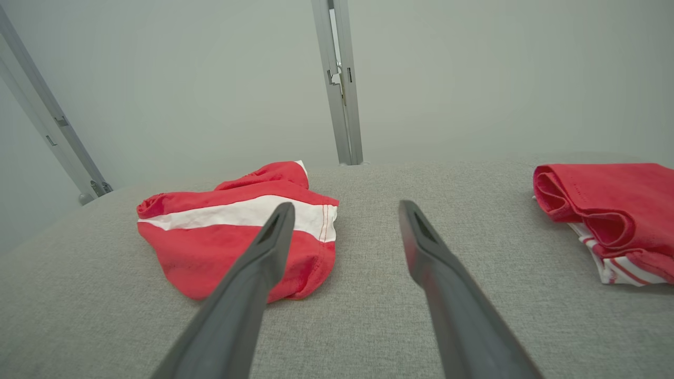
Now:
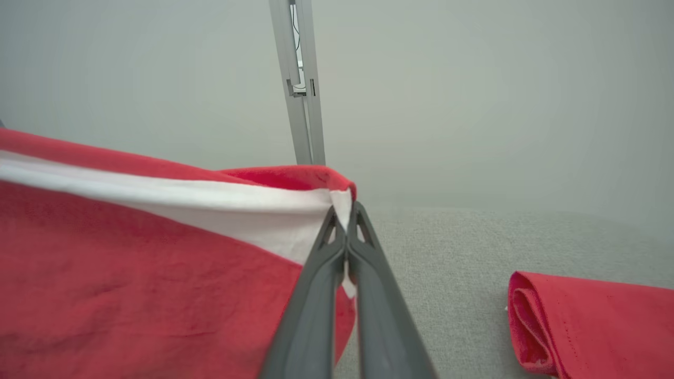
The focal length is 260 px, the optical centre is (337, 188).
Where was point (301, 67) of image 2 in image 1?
[338, 61]
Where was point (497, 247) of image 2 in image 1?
[522, 170]
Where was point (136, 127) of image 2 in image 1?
[195, 125]
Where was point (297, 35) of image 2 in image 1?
[335, 34]
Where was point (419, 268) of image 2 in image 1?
[463, 184]
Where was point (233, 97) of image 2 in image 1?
[281, 90]
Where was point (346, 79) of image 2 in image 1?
[378, 66]
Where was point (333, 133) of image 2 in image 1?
[367, 114]
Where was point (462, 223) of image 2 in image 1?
[491, 161]
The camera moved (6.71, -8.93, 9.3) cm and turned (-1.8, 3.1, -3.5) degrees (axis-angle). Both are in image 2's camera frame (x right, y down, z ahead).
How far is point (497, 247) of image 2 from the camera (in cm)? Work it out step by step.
In image 1: (522, 170)
Lens distortion: small
Corrected for the turn = (522, 170) rotated by (1.8, -3.1, 3.5) degrees = (503, 173)
Disparity in y = 173 - 247 = -74 px
Pixels from centre = 173 - 188 = -15 px
Depth = (focal length * move down - pixels from centre * move ahead) / disparity = (260 * (-8.93) - (-15) * 9.3) / (-74) = (-2321.8 - (-139.5)) / (-74) = -2182.3 / (-74) = 29.5 cm
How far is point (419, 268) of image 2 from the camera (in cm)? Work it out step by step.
In image 1: (463, 184)
Lens distortion: small
Corrected for the turn = (463, 184) rotated by (1.8, -3.1, 3.5) degrees = (446, 183)
Disparity in y = 183 - 268 = -85 px
Pixels from centre = 183 - 188 = -5 px
Depth = (focal length * move down - pixels from centre * move ahead) / disparity = (260 * (-8.93) - (-5) * 9.3) / (-85) = (-2321.8 - (-46.5)) / (-85) = -2275.3 / (-85) = 26.8 cm
